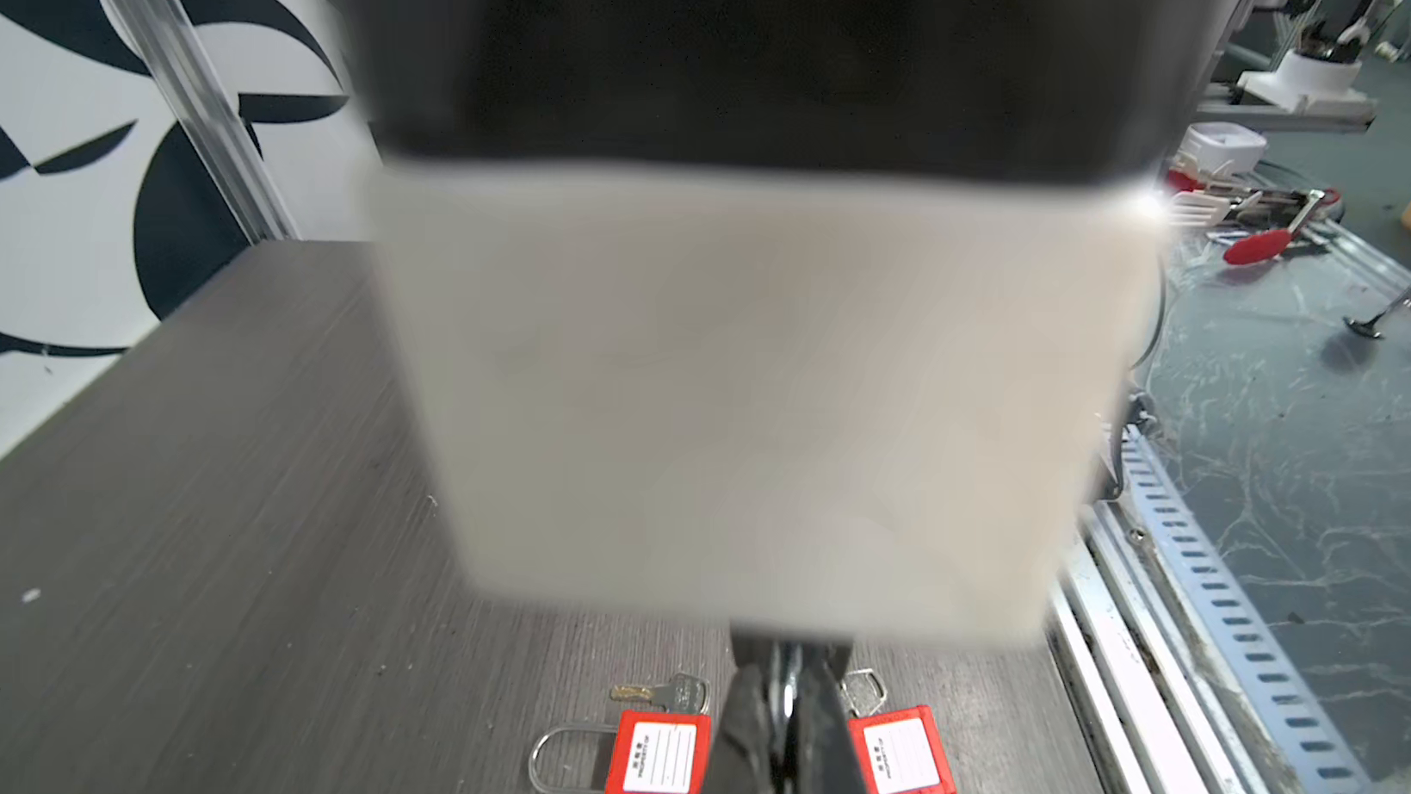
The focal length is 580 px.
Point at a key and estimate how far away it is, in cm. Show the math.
Location: (683, 696)
Edge pixels: (609, 693), (708, 693)
Size in pixels = 708 - 609 = 99 px
Physical size ≈ 5.3 cm
Distance from the camera = focal length · physical size / size in pixels = 580 · 5.3 / 99 = 31.1 cm
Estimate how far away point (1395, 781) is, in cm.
25.7
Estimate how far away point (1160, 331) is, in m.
0.560
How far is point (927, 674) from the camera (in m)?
0.328
